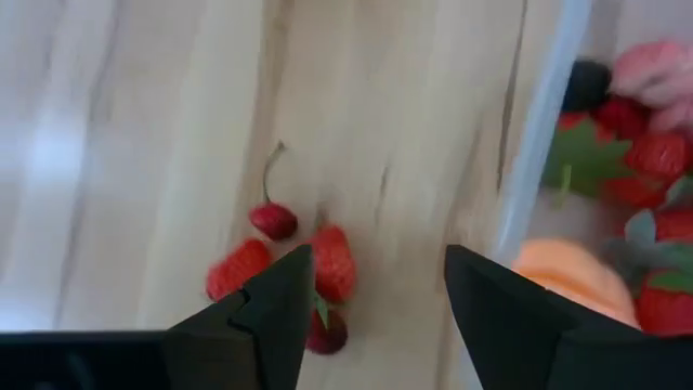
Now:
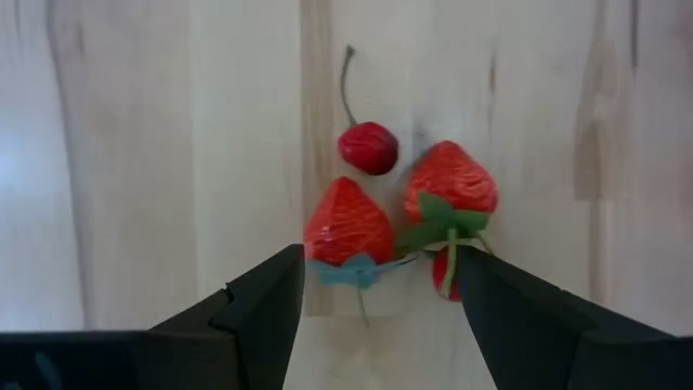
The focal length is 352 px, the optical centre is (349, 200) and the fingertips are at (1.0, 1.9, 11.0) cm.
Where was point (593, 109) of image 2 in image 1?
[458, 220]
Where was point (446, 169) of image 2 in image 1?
[323, 248]
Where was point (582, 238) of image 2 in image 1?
[434, 324]
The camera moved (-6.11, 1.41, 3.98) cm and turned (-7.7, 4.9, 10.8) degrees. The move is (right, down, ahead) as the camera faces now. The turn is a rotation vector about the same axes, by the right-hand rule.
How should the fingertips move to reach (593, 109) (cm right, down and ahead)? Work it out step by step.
In image 1: (458, 220)
Lens distortion: small
Corrected for the turn = (458, 220) rotated by (7.7, -4.9, -10.8) degrees = (424, 155)
Shift in x = 424 - 593 = -169 px
Pixels from centre = 424 - 349 = 75 px
Depth = (focal length * move right - pixels from centre * move ahead) / shift = (352 * (-6.11) - 75 * 3.98) / (-169) = (-2150.72 - 298.5) / (-169) = -2449.22 / (-169) = 14.5 cm
Right of the camera: about 10.2 cm
Down from the camera: about -3.8 cm
Offset = (right, down, depth) - fingertips = (10.2, -3.8, 14.5) - (1.0, 1.9, 11.0) = (9.2, -5.7, 3.5) cm
Would closing now pinch that exact spot? no
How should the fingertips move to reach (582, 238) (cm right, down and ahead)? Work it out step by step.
In image 1: (434, 324)
Lens distortion: small
Corrected for the turn = (434, 324) rotated by (7.7, -4.9, -10.8) degrees = (417, 257)
Shift in x = 417 - 582 = -165 px
Pixels from centre = 417 - 349 = 68 px
Depth = (focal length * move right - pixels from centre * move ahead) / shift = (352 * (-6.11) - 68 * 3.98) / (-165) = (-2150.72 - 270.64) / (-165) = -2421.36 / (-165) = 14.7 cm
Right of the camera: about 9.9 cm
Down from the camera: about 1.6 cm
Offset = (right, down, depth) - fingertips = (9.9, 1.6, 14.7) - (1.0, 1.9, 11.0) = (8.9, -0.3, 3.7) cm
Would closing now pinch that exact spot? no
